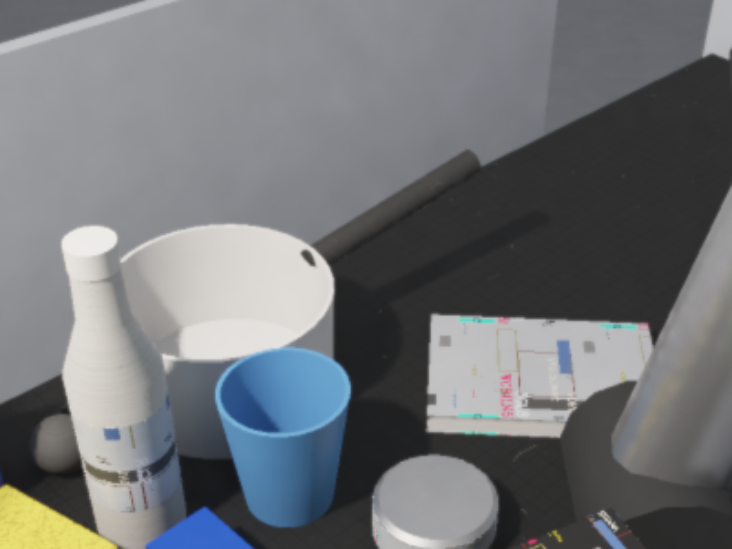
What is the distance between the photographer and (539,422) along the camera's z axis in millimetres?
830

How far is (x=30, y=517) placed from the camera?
729mm

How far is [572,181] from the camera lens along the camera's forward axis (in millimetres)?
1140

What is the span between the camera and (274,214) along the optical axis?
1377mm

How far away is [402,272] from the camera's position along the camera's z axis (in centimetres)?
101.0

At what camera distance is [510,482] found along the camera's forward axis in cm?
79.9

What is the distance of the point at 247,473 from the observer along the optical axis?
29.04 inches

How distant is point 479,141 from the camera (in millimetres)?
1596
